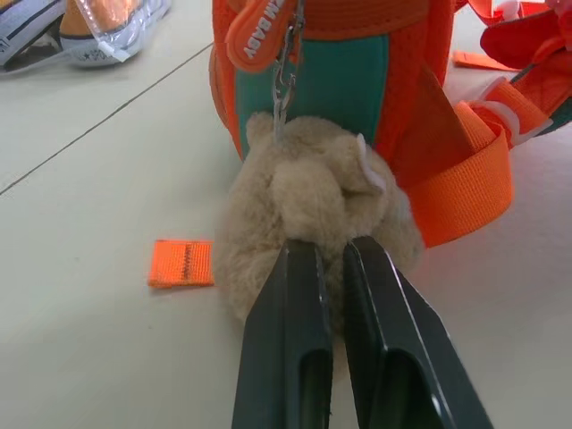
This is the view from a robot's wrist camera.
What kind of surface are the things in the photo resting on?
They are resting on a smooth, pale, off-white surface with a thin dark line across it.
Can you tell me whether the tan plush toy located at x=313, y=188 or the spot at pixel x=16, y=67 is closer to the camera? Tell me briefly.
It's the tan plush toy located at x=313, y=188.
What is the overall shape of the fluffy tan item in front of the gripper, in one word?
Round
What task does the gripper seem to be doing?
It seems to be reaching for or grasping the fluffy tan plush attached to the orange and green bag.
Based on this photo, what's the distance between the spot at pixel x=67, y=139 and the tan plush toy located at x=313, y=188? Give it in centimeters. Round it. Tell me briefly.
About 22 cm, straight-line.
